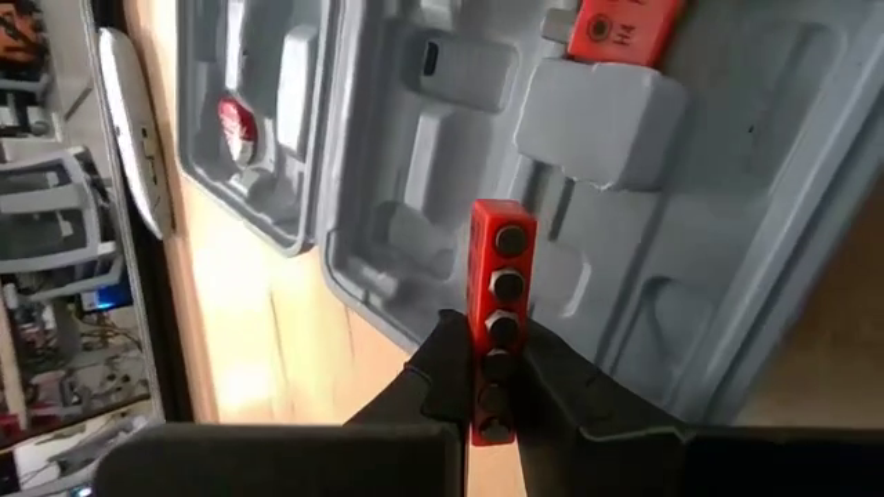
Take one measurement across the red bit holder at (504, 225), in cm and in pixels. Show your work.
Actual size ≈ 4.7 cm
Edges: (492, 443), (505, 200)
Size in pixels = √((505 − 492)² + (443 − 200)²) = 243 px
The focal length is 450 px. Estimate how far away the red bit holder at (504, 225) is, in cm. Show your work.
Depth = focal length × actual size ÷ size in pixels = 450 × 4.7 ÷ 243 = 8.7 cm
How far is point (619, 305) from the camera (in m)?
0.106
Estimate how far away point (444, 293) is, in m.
0.141
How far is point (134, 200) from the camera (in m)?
0.328
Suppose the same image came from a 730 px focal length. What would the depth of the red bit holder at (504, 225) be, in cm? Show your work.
Depth = focal length × actual size ÷ size in pixels = 730 × 4.7 ÷ 243 = 14.1 cm
